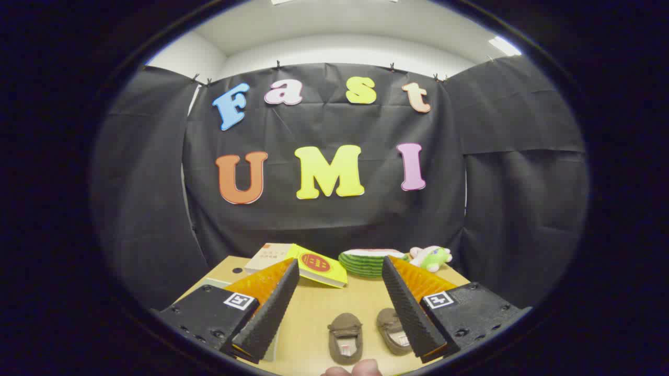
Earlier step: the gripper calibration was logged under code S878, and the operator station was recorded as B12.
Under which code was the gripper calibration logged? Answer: The gripper calibration was logged under code S878.
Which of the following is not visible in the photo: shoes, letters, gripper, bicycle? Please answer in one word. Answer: Bicycle
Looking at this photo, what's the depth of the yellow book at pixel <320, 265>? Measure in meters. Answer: 0.629 metres.
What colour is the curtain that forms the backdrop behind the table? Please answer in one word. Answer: Black
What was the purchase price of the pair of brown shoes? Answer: The price of the brown shoes cannot be determined from the photo.
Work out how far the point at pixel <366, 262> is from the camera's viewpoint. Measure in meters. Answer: 0.615 metres.
